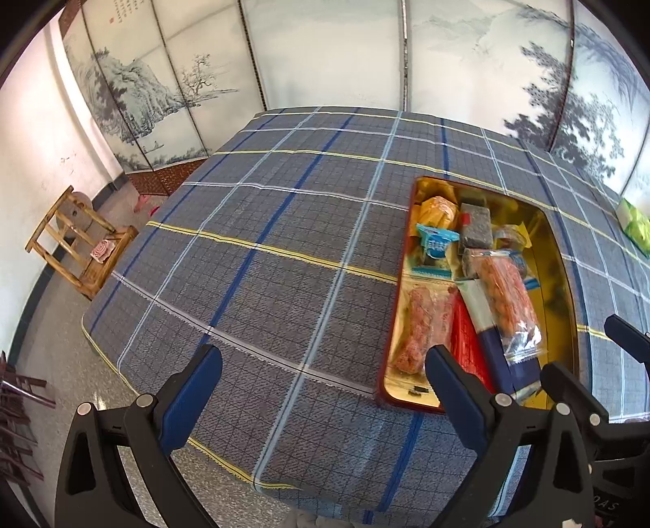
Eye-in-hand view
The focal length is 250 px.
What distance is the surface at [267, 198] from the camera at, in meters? 0.335
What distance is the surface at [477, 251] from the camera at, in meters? 0.215
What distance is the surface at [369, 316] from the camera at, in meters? 0.220
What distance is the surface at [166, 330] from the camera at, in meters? 0.231
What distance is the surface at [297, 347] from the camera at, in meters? 0.211
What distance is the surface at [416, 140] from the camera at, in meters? 0.399
